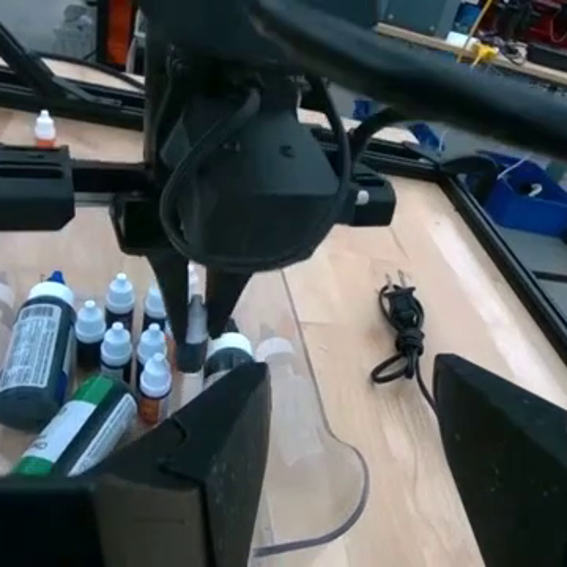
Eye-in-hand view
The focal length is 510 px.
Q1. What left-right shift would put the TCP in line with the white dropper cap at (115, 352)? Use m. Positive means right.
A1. -0.124

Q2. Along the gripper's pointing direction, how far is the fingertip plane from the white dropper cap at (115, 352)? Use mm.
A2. 176

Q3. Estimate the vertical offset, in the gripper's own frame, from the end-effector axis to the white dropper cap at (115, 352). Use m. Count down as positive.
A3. 0.087

